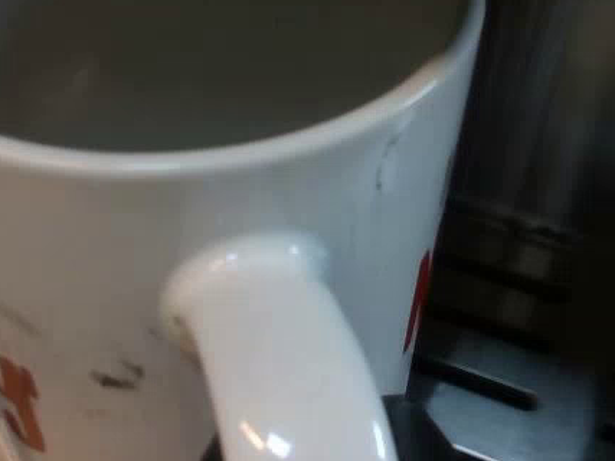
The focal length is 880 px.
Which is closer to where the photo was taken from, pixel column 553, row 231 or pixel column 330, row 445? Pixel column 330, row 445.
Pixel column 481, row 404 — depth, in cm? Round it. Approximately 19cm.
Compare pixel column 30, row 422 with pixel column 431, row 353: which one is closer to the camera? Pixel column 30, row 422.
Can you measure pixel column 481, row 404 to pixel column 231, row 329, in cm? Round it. Approximately 11cm.
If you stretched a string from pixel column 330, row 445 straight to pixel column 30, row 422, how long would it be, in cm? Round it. Approximately 7cm.
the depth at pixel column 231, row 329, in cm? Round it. Approximately 9cm.
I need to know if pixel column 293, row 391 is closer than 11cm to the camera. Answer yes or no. Yes.
